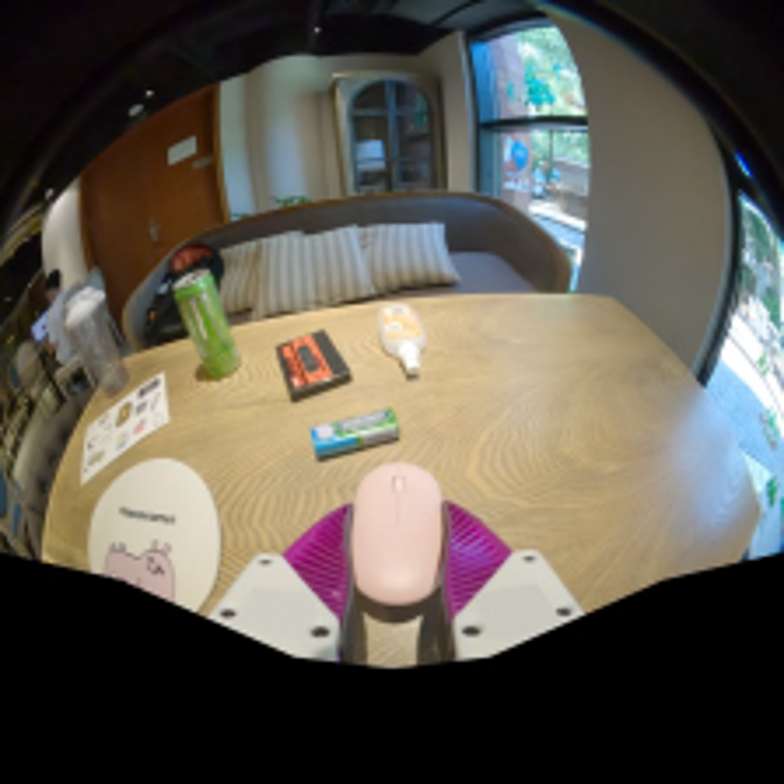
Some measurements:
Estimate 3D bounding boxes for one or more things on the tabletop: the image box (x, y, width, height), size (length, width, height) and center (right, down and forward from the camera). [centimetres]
- green blue battery pack: [312, 410, 87, 48]; [7.9, 2.7, 2.3]; [-3.4, 4.2, 28.7] cm

